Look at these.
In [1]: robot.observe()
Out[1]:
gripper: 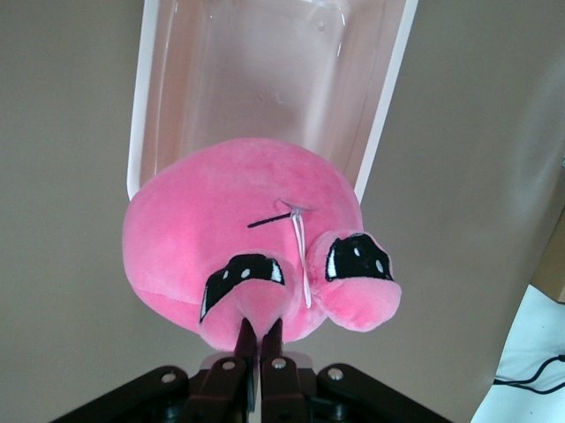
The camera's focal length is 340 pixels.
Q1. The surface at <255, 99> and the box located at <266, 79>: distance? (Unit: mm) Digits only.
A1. 28

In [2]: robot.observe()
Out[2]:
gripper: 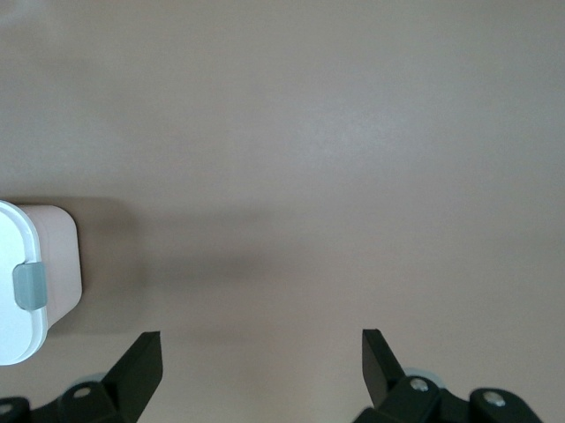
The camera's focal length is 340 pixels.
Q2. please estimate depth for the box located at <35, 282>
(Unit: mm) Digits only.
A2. 466

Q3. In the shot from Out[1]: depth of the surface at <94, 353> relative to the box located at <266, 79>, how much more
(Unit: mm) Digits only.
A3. 95

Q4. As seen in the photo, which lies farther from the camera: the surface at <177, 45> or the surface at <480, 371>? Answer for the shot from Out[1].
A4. surface at <480, 371>

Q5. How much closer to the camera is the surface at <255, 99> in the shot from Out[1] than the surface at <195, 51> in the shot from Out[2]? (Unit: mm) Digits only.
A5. 111

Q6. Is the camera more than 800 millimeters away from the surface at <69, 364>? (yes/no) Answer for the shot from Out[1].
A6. No

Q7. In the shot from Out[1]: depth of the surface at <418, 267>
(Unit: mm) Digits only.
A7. 554

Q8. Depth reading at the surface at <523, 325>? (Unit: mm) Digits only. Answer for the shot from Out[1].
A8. 620

